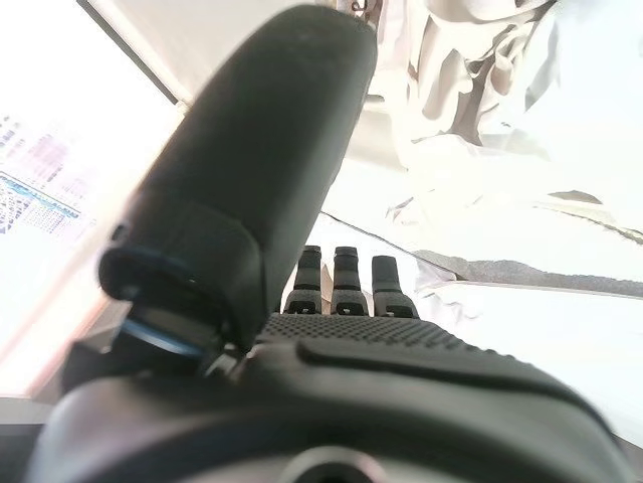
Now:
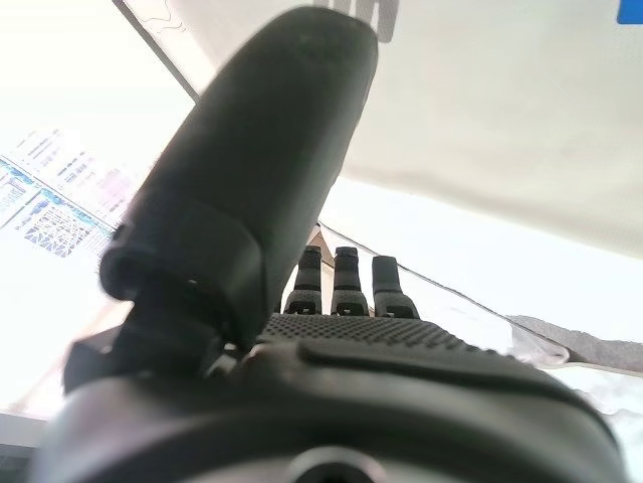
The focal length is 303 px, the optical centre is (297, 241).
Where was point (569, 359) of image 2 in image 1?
[454, 278]
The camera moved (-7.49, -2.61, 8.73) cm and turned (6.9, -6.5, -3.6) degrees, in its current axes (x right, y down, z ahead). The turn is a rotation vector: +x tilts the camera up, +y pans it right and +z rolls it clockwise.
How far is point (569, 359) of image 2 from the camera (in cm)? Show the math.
Match in image 1: (454, 278)
Lens distortion: small
With the camera's turn undone = (454, 278) rotated by (-6.9, 6.5, 3.6) degrees = (501, 332)
Disparity in x = 501 - 569 = -68 px
Pixels from centre = 501 - 297 = 204 px
Depth = (focal length * move right - pixels from centre * move ahead) / disparity = (303 * (-7.49) - 204 * 8.73) / (-68) = (-2269.47 - 1780.92) / (-68) = -4050.39 / (-68) = 59.6 cm
